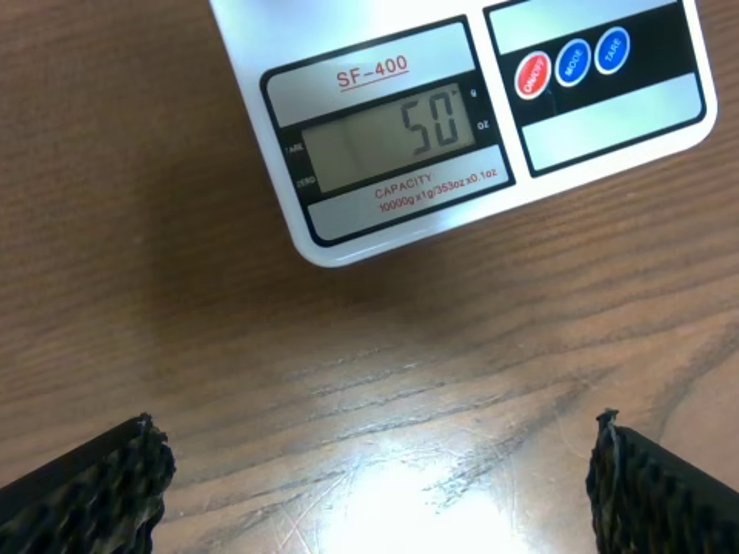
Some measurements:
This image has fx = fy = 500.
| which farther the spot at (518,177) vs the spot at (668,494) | The spot at (518,177). |
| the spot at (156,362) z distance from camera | 16.2 centimeters. |
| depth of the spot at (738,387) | 17.8 centimeters. |
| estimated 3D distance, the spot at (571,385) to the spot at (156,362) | 14.0 centimeters. |
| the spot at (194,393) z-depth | 16.3 centimeters. |
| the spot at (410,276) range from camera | 17.0 centimeters. |
